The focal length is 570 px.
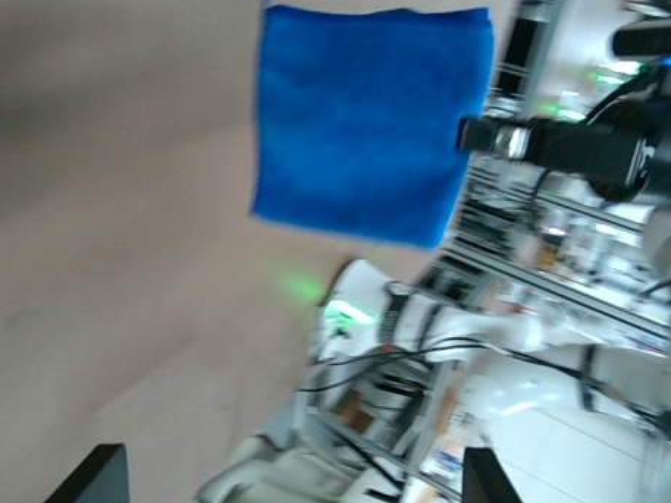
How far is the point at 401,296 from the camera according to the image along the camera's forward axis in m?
1.094

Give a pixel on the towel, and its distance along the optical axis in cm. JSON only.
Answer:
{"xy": [363, 120], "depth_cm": 39.0}

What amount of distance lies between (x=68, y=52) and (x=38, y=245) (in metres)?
0.170

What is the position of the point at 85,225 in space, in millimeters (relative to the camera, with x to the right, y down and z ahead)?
(-240, -25, 544)

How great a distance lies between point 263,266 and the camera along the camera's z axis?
33.92 inches

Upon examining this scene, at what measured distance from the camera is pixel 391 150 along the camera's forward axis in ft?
1.287

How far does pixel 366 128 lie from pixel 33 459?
502 millimetres

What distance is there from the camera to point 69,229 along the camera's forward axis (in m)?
0.528

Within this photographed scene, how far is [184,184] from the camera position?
2.107 ft

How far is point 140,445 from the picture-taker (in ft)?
2.478

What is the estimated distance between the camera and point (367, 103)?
386 mm

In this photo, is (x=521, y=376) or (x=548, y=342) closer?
(x=521, y=376)

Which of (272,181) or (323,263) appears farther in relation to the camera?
(323,263)

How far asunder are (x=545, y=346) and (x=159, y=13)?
2.899 feet

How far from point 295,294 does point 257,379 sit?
0.163 m

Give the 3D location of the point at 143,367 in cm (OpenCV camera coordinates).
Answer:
(-23.8, 14.4, 69.7)

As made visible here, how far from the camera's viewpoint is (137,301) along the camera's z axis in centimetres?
64.5

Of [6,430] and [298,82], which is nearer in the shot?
[298,82]
